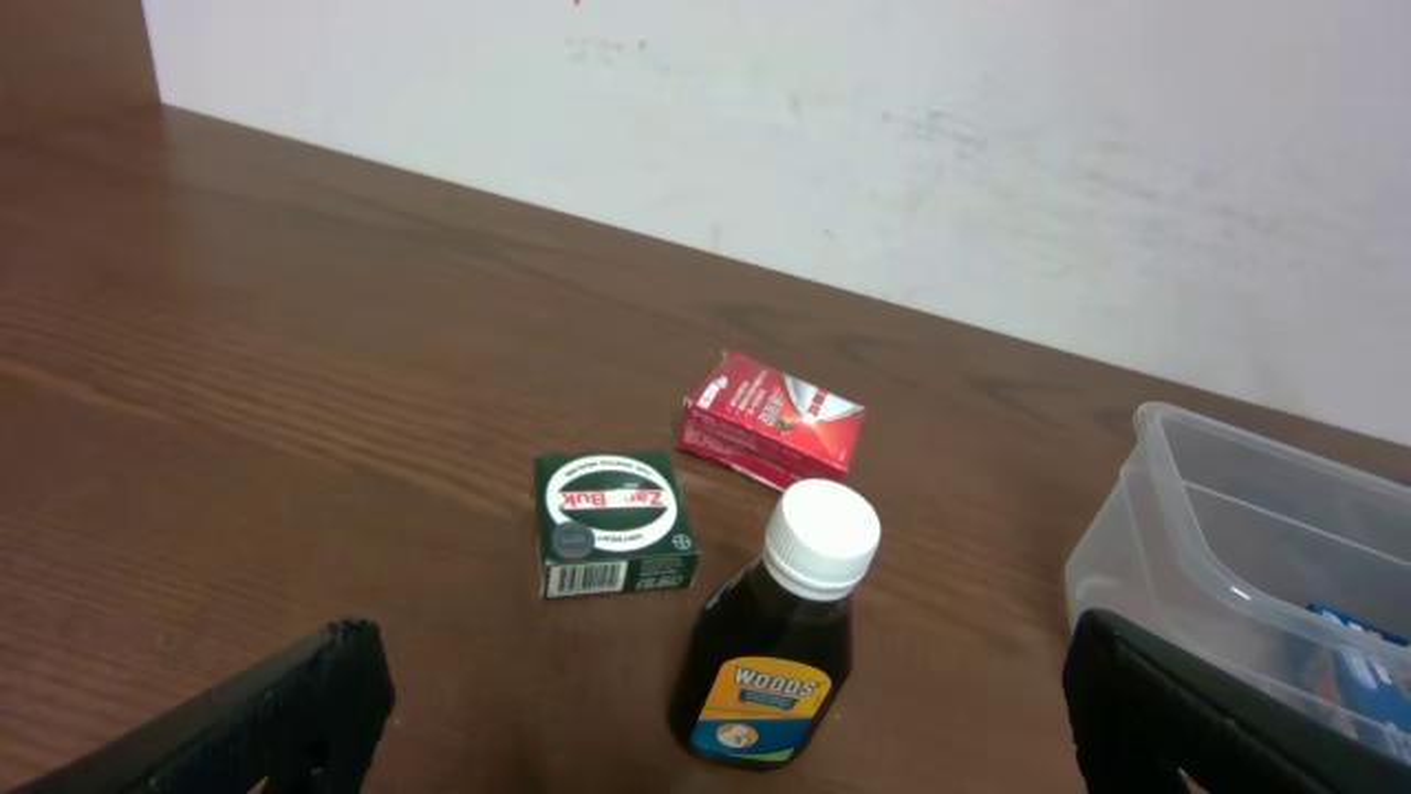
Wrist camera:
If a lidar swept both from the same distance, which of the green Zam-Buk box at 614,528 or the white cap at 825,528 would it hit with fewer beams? the white cap
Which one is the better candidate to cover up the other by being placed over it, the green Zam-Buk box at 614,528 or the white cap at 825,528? the green Zam-Buk box
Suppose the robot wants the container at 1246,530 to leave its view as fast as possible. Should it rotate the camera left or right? left
